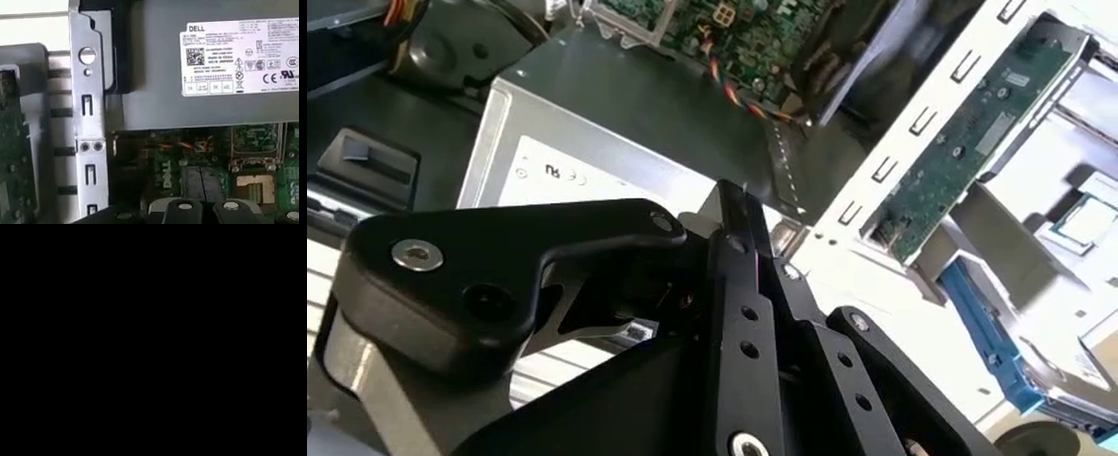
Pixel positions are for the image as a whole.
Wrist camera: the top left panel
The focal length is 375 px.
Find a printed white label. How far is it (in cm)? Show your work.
Pixel: (247, 58)
Endpoints: (245, 20), (249, 93)
Apparent size = √((249 − 245)² + (93 − 20)²) = 73 px
Physical size ≈ 4.2 cm
Depth = focal length × physical size ÷ apparent size = 375 × 4.2 ÷ 73 = 21.6 cm
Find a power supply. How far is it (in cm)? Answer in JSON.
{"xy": [153, 92], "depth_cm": 21.6}
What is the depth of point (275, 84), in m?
0.216
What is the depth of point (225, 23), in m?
0.216
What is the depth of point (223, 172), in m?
0.359
